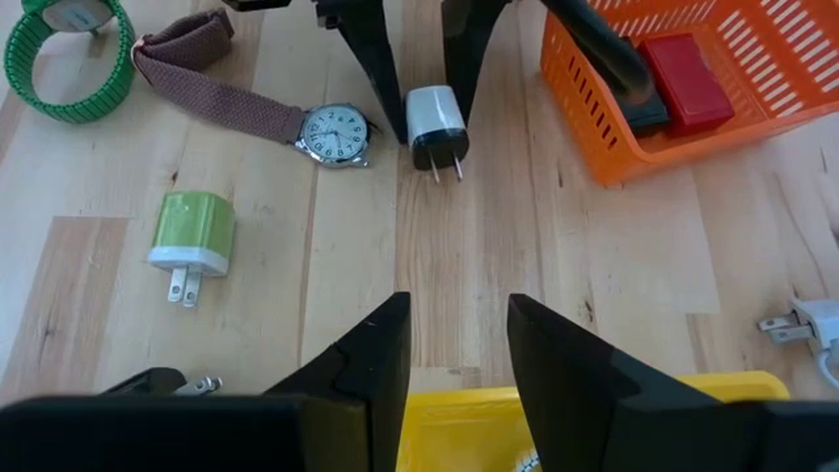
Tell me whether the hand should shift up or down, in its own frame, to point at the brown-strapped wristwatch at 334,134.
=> Up
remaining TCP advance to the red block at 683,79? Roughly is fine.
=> Approx. 7 inches
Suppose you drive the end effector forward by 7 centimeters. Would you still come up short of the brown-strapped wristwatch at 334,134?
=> Yes
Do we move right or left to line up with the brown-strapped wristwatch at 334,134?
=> Left
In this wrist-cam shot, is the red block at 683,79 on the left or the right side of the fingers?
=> Right
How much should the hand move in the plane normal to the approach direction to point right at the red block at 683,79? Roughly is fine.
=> Right 6 inches; up 2 inches
